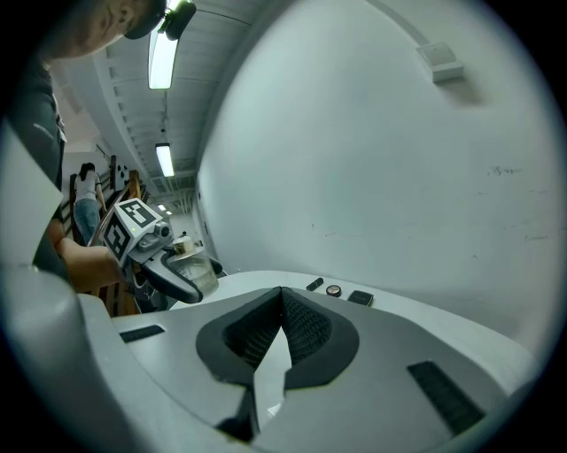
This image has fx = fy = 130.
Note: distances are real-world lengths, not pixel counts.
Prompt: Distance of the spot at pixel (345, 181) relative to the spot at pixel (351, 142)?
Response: 11.7 cm

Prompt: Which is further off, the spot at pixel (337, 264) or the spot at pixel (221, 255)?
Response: the spot at pixel (221, 255)

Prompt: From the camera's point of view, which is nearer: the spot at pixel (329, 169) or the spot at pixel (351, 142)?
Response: the spot at pixel (351, 142)

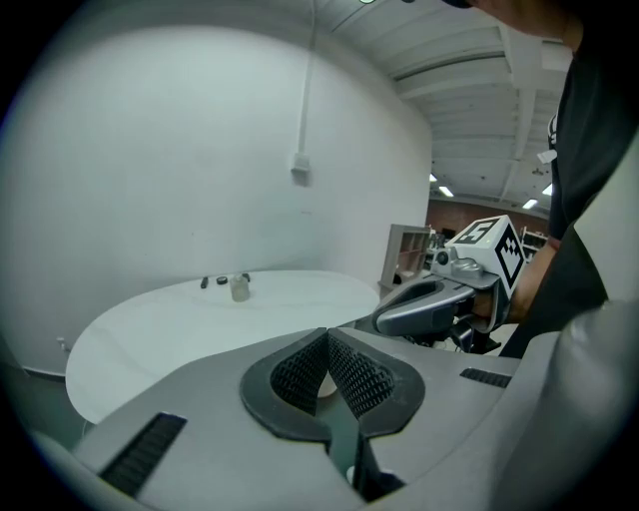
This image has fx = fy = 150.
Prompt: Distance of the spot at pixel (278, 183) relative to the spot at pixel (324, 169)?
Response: 31.1 cm

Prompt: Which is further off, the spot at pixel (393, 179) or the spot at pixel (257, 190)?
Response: the spot at pixel (393, 179)

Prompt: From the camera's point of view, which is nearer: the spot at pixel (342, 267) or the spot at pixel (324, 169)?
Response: the spot at pixel (324, 169)

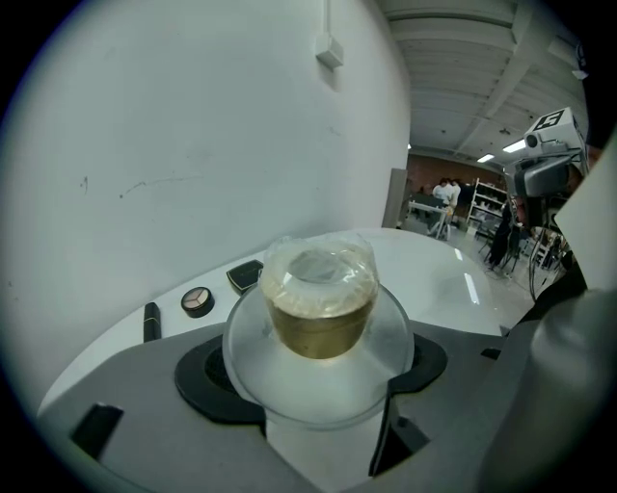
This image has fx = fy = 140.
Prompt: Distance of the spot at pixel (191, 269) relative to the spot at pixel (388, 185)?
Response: 135.9 cm

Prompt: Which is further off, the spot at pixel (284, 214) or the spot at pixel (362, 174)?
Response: the spot at pixel (362, 174)

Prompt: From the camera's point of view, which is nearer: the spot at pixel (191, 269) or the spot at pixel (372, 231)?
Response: the spot at pixel (191, 269)

